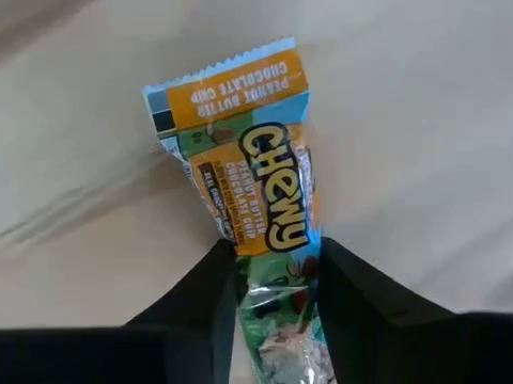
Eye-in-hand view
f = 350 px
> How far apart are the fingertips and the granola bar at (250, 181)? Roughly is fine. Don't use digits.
three centimetres
